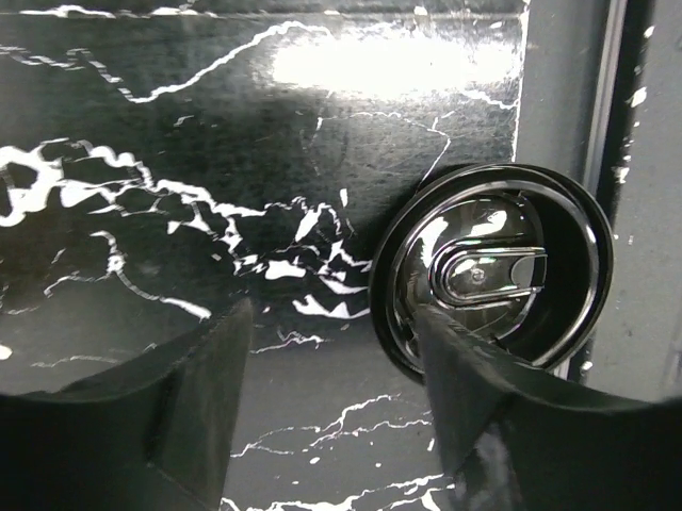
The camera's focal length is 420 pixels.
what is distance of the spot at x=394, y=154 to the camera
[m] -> That's 0.15 metres.
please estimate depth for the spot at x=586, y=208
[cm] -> The spot at x=586, y=208 sits about 14 centimetres away.
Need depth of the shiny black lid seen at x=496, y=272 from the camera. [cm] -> 17 centimetres, roughly.
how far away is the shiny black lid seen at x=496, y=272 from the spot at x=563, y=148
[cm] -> Approximately 5 centimetres.
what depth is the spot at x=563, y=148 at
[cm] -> Close to 16 centimetres.
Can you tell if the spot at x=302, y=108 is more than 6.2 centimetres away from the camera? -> Yes.
